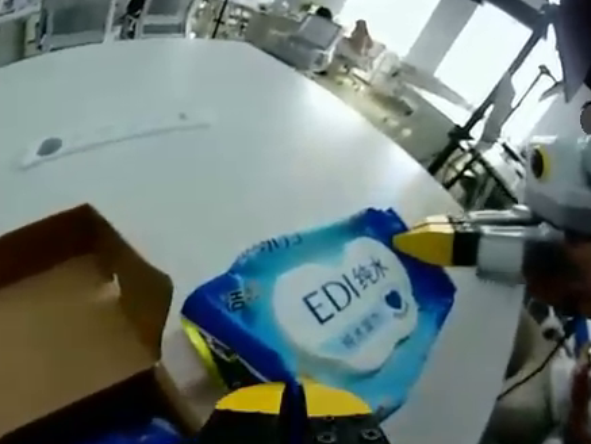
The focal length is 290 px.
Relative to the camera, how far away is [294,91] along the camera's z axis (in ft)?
2.167

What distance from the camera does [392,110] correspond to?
3.645 metres

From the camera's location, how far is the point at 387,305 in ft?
0.536

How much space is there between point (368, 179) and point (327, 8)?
125.58 inches

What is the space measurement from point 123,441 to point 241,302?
103 mm

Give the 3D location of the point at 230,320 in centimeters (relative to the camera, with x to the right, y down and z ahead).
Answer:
(-2.9, 4.4, 12.1)

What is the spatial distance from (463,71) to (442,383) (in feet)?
13.947

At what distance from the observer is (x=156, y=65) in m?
0.534

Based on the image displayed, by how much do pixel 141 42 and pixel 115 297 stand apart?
0.847 m

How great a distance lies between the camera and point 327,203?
383mm

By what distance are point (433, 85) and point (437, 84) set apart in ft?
0.217

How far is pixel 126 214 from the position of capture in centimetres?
25.3

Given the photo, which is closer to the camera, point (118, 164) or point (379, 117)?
point (118, 164)

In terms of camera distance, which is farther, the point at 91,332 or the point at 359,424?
the point at 91,332

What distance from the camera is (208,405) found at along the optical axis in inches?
6.63

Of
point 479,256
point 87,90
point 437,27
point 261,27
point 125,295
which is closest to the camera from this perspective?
point 125,295

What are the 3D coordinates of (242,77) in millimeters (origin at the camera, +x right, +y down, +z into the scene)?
(-124, -347, 615)

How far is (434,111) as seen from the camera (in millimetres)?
1759

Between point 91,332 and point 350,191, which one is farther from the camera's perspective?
point 350,191

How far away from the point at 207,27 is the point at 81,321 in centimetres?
434.7

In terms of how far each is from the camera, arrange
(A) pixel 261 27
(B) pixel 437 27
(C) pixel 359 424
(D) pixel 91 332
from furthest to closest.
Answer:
(B) pixel 437 27 > (A) pixel 261 27 > (D) pixel 91 332 > (C) pixel 359 424

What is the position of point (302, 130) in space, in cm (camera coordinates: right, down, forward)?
(1.2, -17.0, 51.3)

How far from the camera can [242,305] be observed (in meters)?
0.129
